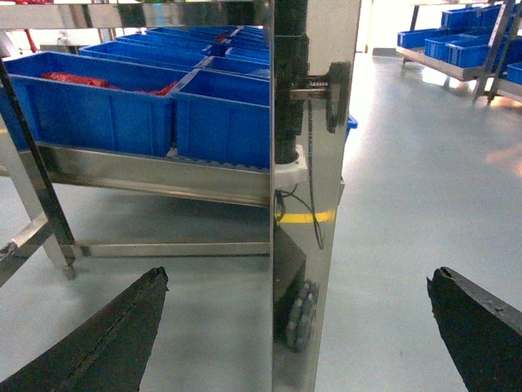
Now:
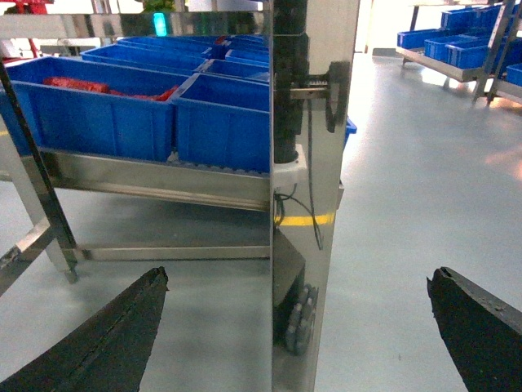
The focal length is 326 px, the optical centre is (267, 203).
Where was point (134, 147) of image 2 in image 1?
[133, 142]
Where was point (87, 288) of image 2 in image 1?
[85, 285]
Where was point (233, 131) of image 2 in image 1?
[233, 126]
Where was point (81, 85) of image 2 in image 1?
[79, 80]
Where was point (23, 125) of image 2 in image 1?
[20, 118]
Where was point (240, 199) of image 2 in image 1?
[240, 195]
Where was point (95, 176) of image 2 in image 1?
[94, 172]
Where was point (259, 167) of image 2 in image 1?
[260, 162]
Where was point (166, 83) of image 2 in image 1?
[166, 79]
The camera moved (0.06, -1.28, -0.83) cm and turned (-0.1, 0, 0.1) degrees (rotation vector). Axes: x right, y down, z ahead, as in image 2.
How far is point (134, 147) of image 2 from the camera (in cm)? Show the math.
Same point in image 1: (133, 142)
Lens distortion: small
Without the rotation = (133, 142) rotated by (0.1, 0, -0.1) degrees = (133, 142)
Shift in y = 142 - 147 = -5 px, too small to triangulate
Depth ≈ 86.7 cm
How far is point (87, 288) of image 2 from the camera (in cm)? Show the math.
Same point in image 1: (85, 285)
Lens distortion: small
Without the rotation = (85, 285) rotated by (0.1, 0, -0.1) degrees = (85, 285)
Shift in y = 285 - 288 = -3 px, too small to triangulate
Depth ≈ 88.7 cm
